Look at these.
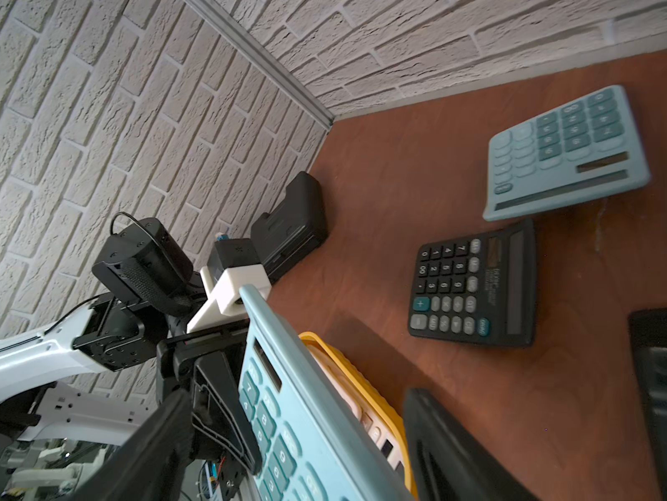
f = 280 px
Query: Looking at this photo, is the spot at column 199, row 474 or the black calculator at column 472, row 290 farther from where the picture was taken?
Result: the spot at column 199, row 474
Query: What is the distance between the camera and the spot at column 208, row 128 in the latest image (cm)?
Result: ~68.9 centimetres
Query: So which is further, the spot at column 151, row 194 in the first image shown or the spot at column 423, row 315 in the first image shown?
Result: the spot at column 151, row 194 in the first image shown
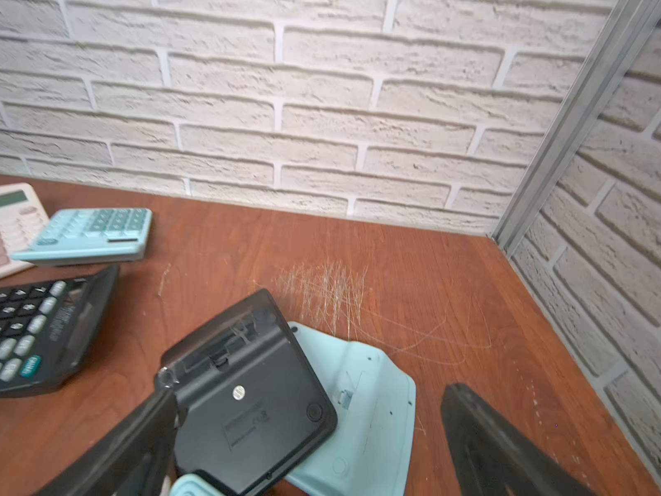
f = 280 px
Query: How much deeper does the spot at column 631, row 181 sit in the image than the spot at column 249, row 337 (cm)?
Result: ~9.9 centimetres
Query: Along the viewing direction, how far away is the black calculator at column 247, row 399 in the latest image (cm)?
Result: ~21.5 centimetres
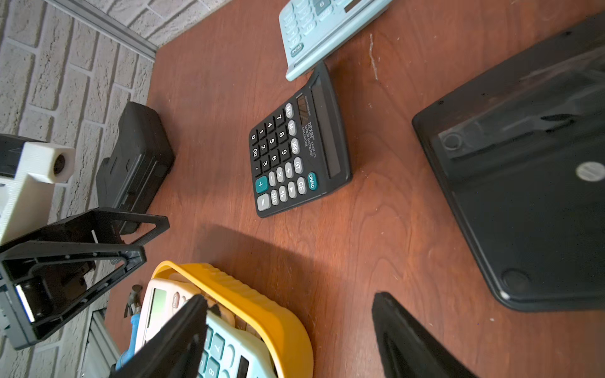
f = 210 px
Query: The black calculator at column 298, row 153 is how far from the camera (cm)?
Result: ~23.0 centimetres
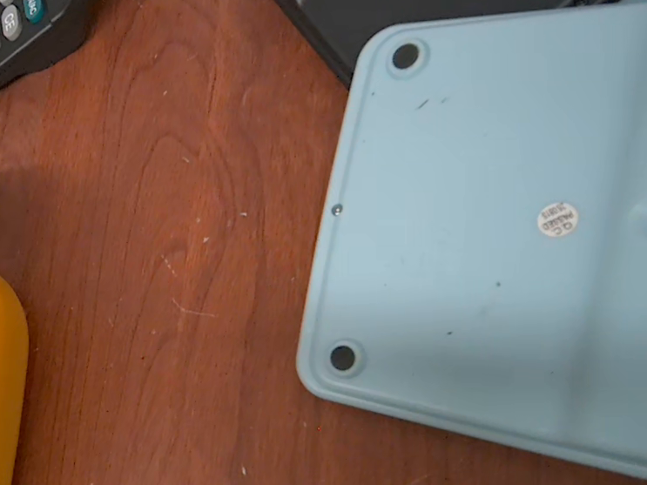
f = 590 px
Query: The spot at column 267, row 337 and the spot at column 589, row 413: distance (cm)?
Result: ~9.5 centimetres
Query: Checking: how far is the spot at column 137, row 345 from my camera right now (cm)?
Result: ~22.8 centimetres
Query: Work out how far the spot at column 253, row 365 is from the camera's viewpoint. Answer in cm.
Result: ~22.1 centimetres
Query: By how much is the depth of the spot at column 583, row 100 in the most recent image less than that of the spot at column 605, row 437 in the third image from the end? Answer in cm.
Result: 7.3 centimetres
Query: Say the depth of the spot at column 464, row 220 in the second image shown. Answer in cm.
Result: ~53.3 centimetres
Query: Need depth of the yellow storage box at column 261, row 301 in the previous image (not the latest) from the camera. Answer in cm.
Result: ~23.1 centimetres
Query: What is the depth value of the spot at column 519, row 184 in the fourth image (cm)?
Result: ~20.2 centimetres
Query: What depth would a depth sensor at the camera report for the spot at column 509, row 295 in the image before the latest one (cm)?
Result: ~12.3 centimetres
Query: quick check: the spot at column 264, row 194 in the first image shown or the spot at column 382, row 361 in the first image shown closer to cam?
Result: the spot at column 382, row 361 in the first image shown
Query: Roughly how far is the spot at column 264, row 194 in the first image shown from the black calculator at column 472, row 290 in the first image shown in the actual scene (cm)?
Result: ~63.5 centimetres
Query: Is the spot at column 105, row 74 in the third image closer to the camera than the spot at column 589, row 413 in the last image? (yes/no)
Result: no
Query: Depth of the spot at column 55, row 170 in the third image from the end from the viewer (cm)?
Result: ~49.7 centimetres
